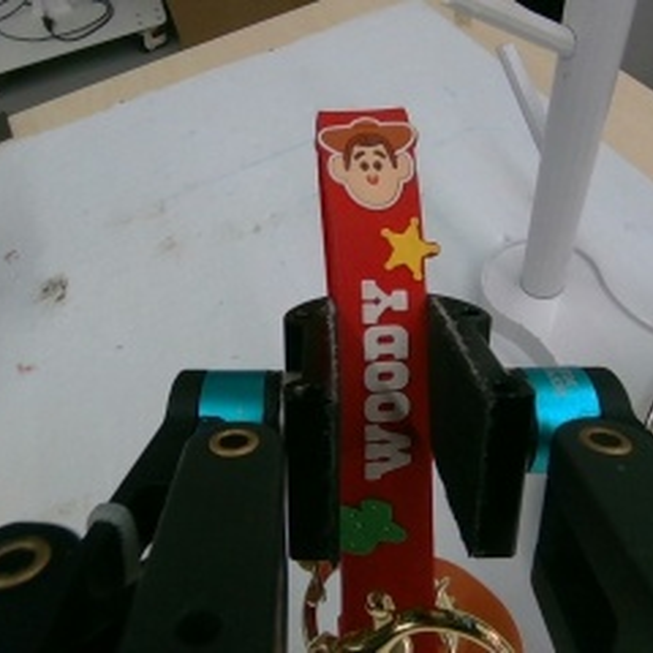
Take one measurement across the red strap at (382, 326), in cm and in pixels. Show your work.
Actual size ≈ 9.2 cm
Edge pixels: (372, 113), (397, 607)
Size in pixels = √((397 - 372)² + (607 - 113)²) = 495 px
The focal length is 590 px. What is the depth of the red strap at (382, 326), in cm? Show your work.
Depth = focal length · actual size / size in pixels = 590 · 9.2 / 495 = 11.0 cm
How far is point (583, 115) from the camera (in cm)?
20.0
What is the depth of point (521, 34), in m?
0.18
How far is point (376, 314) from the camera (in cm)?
10.7
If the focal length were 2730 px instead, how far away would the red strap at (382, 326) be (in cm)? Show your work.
Depth = focal length · actual size / size in pixels = 2730 · 9.2 / 495 = 50.7 cm
